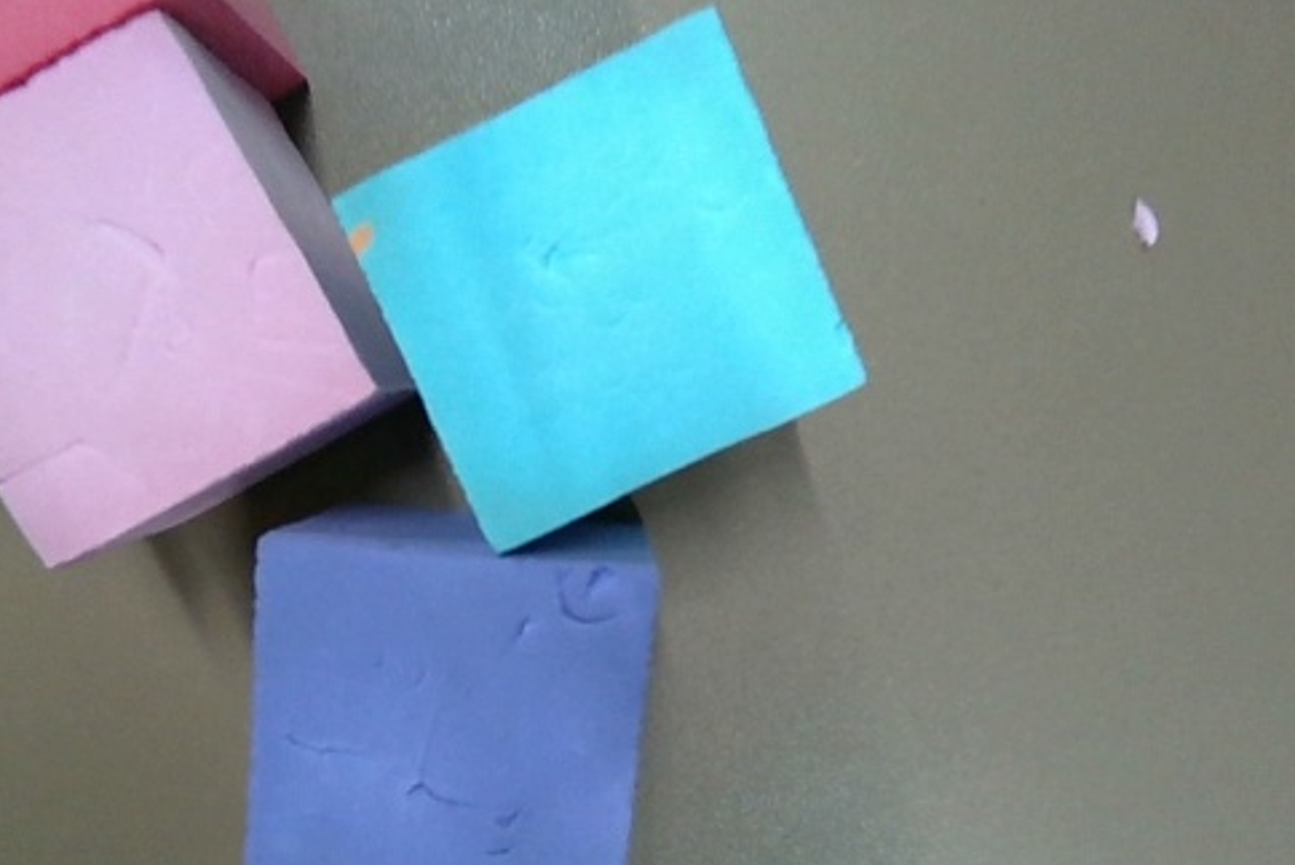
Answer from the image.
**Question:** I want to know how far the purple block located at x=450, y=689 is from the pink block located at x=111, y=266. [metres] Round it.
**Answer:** 0.08

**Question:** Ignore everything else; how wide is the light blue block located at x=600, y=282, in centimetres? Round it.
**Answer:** 6

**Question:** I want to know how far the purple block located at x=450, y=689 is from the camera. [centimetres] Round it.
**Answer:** 16

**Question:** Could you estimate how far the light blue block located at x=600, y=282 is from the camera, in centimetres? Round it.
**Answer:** 15

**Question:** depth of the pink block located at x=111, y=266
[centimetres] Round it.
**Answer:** 15

